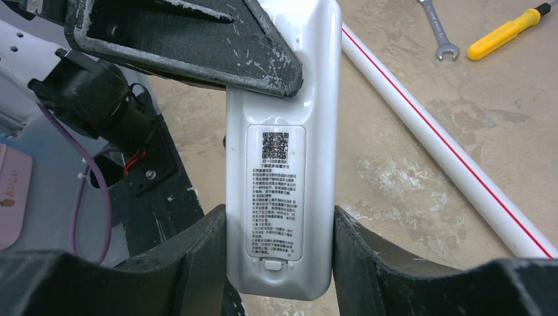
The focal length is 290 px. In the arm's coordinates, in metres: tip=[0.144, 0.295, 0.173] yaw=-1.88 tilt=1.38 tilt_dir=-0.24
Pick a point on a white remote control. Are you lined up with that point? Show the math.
White remote control: at (281, 130)
Spot straight below the gripper: (280, 212)
Gap right in the picture ≈ 0.017 m
Gap up in the picture ≈ 0.016 m
Picture right, in the arm's axes = (cos(yaw), sin(yaw)) = (cos(-1.88), sin(-1.88)) = (-0.304, -0.953)
Picture up, in the arm's axes = (-sin(yaw), cos(yaw)) = (0.953, -0.304)
Move = gap right × picture right + gap up × picture up = 0.017 × (-0.304, -0.953) + 0.016 × (0.953, -0.304) = (0.010, -0.021) m
Target = tip + move = (0.144, 0.295) + (0.010, -0.021) = (0.154, 0.274) m
Distance to move = √(0.010² + (-0.021)²) = 0.023 m
Lined up (within 0.02 m)? 0.023 ≥ 0.02, so no
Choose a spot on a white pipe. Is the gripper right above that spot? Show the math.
White pipe: at (526, 240)
Spot straight below the gripper: (280, 212)
Gap right in the picture ≈ 0.152 m
Gap up in the picture ≈ 0.007 m (measured in the arm's xy plane; from this camera angle, the point appears below the landing spot)
Picture right, in the arm's axes = (cos(yaw), sin(yaw)) = (cos(-1.88), sin(-1.88)) = (-0.304, -0.953)
Picture up, in the arm's axes = (-sin(yaw), cos(yaw)) = (0.953, -0.304)
Move = gap right × picture right + gap up × picture up = 0.152 × (-0.304, -0.953) + 0.007 × (0.953, -0.304) = (-0.040, -0.147) m
Target = tip + move = (0.144, 0.295) + (-0.040, -0.147) = (0.104, 0.148) m
Distance to move = √((-0.040)² + (-0.147)²) = 0.152 m
Lined up (within 0.02 m)? 0.152 ≥ 0.02, so no
